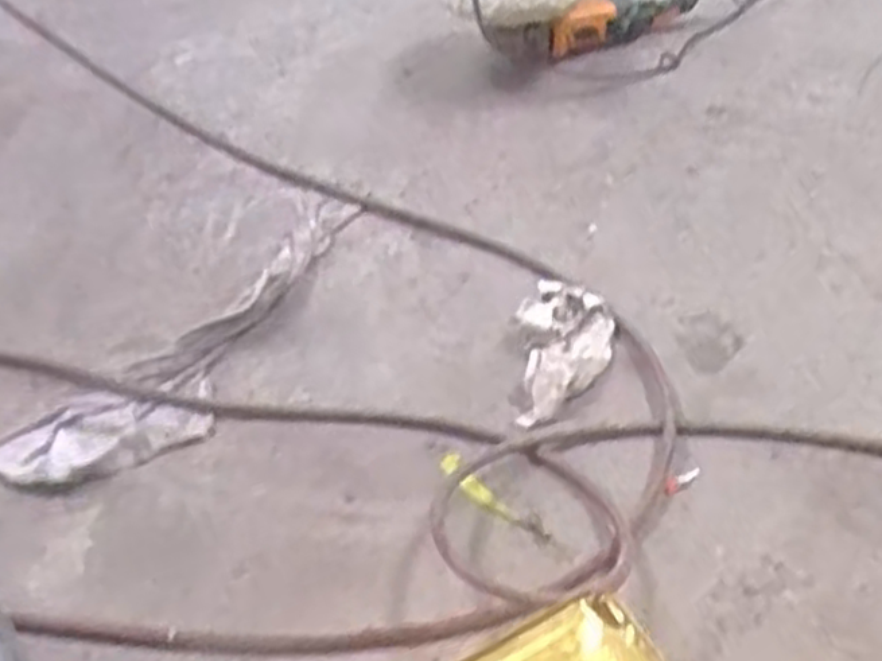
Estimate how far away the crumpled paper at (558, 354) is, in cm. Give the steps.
Endpoints: (541, 279), (541, 424)
Physical size ≈ 16.4 cm
Size in pixels = 424 - 279 = 145 px
Focal length ≈ 980 px
Distance from the camera = focal length × physical size / size in pixels = 980 × 16.4 / 145 = 110.8 cm
